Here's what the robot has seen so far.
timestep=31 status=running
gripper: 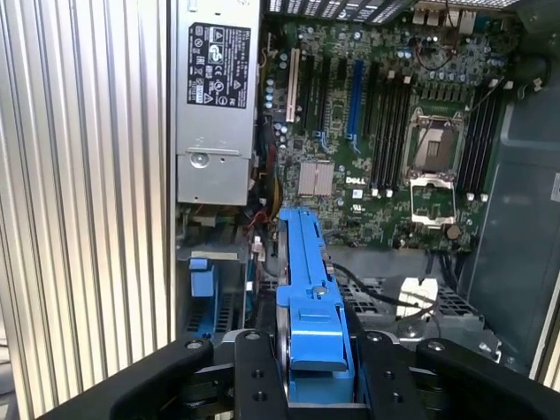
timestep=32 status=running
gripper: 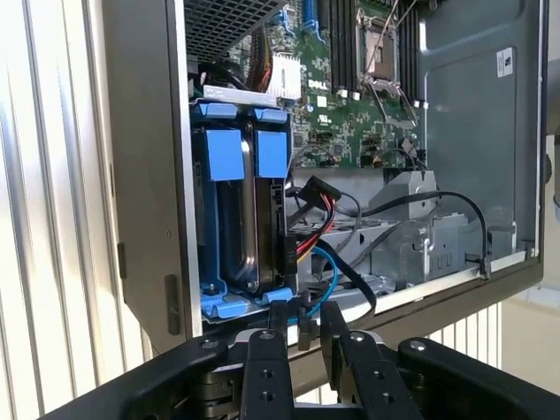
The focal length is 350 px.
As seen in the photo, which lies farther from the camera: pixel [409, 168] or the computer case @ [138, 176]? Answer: pixel [409, 168]
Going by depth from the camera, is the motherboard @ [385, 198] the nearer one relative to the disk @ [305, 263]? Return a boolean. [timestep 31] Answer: false
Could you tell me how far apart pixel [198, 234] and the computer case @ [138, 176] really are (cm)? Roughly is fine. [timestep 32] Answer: 5
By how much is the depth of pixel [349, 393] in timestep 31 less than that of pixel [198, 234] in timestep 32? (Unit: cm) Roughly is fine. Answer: 13
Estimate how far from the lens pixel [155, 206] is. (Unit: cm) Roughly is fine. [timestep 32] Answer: 19
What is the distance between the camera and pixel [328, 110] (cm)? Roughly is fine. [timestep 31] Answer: 45
